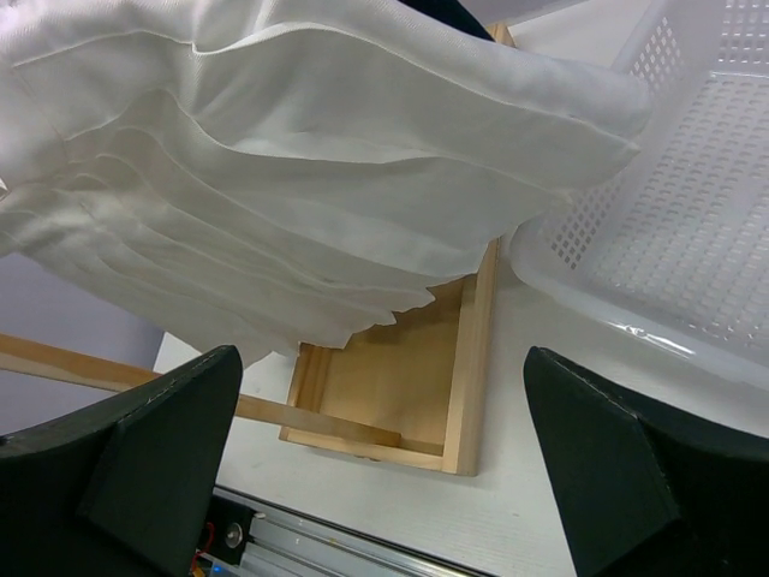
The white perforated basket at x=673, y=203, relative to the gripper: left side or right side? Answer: Should be right.
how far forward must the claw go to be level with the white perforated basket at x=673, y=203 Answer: 280 millimetres forward.
